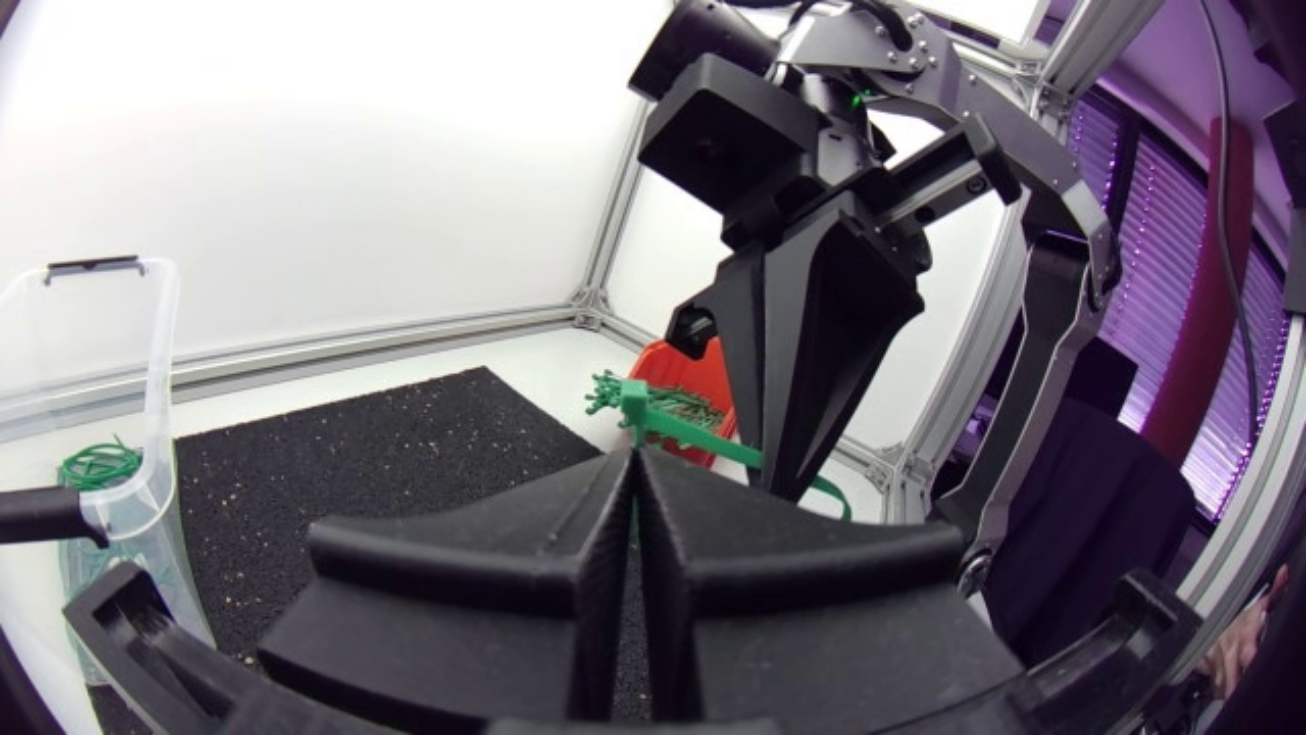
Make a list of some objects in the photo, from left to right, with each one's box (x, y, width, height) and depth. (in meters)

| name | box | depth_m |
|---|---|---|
| black rubber mat | [175, 368, 474, 351] | 0.279 |
| red plastic bin | [629, 337, 108, 131] | 0.647 |

